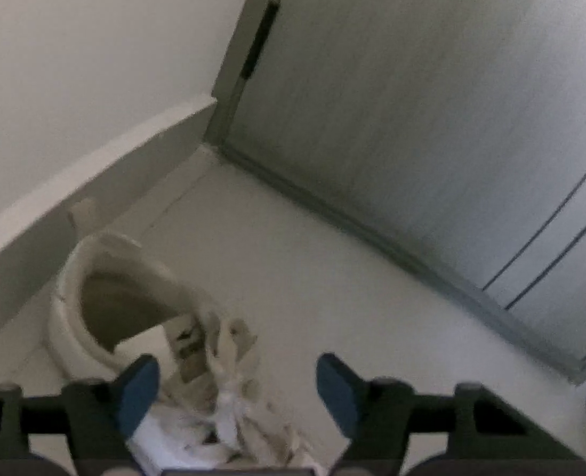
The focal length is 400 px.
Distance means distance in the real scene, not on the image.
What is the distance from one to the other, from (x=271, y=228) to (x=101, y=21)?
0.326m

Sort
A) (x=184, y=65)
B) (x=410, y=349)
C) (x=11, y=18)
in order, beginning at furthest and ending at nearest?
(x=410, y=349)
(x=184, y=65)
(x=11, y=18)

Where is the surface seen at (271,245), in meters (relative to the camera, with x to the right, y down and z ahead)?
(-0.026, 0.009, 0.473)

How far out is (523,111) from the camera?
1.258ft

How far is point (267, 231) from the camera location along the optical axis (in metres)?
0.488

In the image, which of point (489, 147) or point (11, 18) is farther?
point (489, 147)

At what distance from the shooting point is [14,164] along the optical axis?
21.5 cm

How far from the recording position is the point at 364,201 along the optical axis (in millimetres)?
521

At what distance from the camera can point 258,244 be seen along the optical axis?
0.463 m

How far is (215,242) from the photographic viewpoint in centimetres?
43.5

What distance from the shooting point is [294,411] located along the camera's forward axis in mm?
324

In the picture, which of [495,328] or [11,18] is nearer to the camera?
[11,18]

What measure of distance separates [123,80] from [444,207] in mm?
403

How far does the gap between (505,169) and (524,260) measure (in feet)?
0.457

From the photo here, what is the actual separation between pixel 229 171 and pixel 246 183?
0.031 meters

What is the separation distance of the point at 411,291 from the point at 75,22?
0.508 meters

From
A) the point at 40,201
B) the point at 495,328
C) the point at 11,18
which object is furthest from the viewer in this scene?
the point at 495,328

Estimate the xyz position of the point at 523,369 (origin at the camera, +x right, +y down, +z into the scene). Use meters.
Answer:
(0.393, 0.206, 0.541)

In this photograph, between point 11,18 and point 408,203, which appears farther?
point 408,203

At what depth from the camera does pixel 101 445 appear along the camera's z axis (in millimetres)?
60

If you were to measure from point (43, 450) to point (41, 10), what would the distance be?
28.6 cm

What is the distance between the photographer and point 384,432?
0.071 m

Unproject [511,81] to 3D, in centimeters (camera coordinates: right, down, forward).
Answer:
(25.5, -17.9, 37.1)
